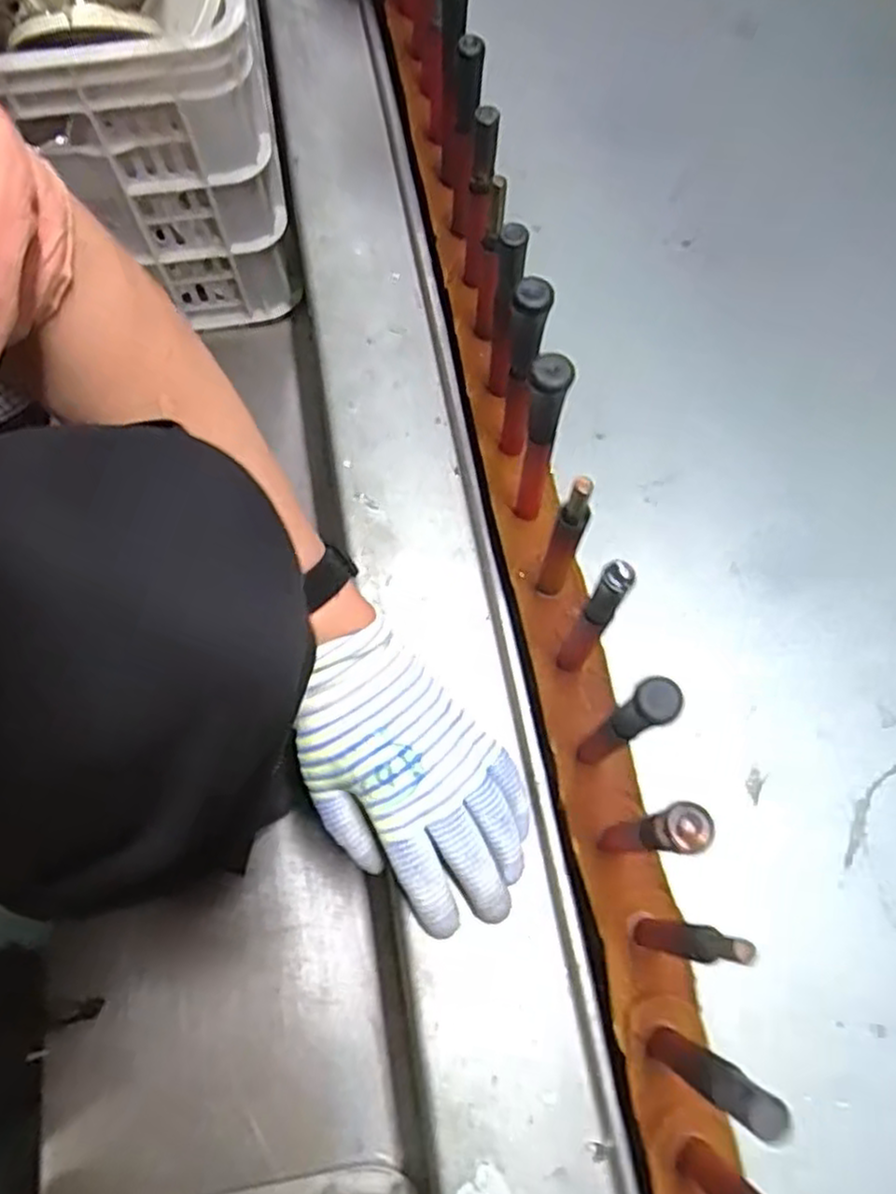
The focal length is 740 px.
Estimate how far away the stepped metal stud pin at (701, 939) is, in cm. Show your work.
Opposite edges: (632, 929), (756, 956)
Actual size: about 6.1 cm
Size in pixels = sqrt((756 - 632)^2 + (956 - 929)^2) = 127 px
Depth = focal length * actual size / size in pixels = 740 * 6.1 / 127 = 35.5 cm
